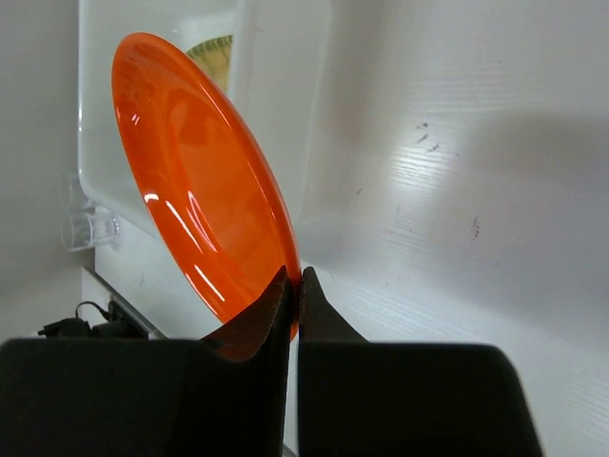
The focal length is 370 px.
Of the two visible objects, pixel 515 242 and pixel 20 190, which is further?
pixel 20 190

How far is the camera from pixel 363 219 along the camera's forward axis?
371 mm

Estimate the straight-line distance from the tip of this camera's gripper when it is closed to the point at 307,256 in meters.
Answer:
0.28

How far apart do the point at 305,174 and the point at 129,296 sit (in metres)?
0.58

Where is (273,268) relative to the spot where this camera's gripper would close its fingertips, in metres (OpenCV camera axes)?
(-0.013, 0.001, 0.026)

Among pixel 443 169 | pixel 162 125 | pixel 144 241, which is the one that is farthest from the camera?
pixel 144 241

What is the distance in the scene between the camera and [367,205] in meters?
0.37

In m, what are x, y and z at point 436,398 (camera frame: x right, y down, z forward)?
(0.010, 0.014, 0.031)

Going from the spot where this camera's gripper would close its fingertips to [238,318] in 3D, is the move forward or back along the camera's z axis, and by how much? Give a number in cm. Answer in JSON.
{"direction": "back", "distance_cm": 5.8}

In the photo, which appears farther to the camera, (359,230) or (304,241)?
(304,241)

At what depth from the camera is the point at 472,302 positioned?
12.00 inches

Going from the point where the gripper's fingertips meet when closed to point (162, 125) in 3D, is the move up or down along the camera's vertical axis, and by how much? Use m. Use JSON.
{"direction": "up", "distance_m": 0.071}

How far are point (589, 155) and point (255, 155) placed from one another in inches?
9.33

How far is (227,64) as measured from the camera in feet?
1.49

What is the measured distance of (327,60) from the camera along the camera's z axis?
0.38 metres

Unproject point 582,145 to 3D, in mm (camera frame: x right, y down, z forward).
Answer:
(180, -54, 246)

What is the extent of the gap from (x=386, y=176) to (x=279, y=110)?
11.6 centimetres

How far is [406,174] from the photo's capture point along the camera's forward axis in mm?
336

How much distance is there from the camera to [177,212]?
22.0cm

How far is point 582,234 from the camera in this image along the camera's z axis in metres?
0.25

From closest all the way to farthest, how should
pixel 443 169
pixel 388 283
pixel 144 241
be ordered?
pixel 443 169
pixel 388 283
pixel 144 241

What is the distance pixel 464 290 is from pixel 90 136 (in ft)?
1.80

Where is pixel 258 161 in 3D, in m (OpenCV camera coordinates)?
(-0.018, -0.021, 0.122)

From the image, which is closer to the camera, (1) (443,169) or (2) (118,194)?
(1) (443,169)

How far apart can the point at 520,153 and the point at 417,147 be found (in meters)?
0.08

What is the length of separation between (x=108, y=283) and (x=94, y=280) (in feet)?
0.22

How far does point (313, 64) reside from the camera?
14.69 inches
